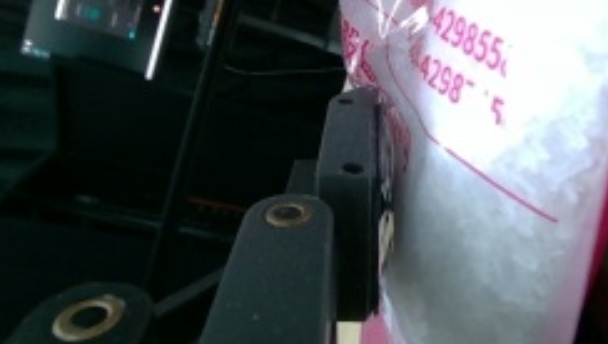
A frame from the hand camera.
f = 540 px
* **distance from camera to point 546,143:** 5cm
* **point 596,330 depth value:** 6cm
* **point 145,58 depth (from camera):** 215cm
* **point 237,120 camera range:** 176cm
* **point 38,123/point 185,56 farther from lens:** point 38,123
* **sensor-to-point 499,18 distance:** 6cm
